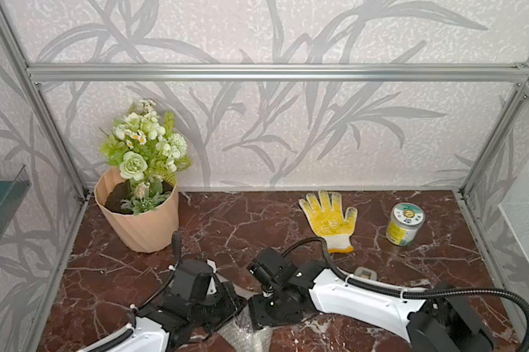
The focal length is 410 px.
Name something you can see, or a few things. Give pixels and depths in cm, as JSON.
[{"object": "green white artificial flowers", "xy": [143, 143], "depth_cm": 91.7}, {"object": "aluminium cage frame", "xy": [39, 75], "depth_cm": 94.9}, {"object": "beige ribbed flower pot", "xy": [152, 232], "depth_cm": 98.3}]
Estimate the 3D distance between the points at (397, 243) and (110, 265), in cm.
76.5
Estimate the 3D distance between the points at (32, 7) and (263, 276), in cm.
75.0
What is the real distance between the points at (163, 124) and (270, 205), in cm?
39.8
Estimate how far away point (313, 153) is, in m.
1.176
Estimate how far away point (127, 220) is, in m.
0.938
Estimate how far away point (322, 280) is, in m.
0.648
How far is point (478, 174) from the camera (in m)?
1.191
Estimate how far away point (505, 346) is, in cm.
91.9
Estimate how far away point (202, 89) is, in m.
1.015
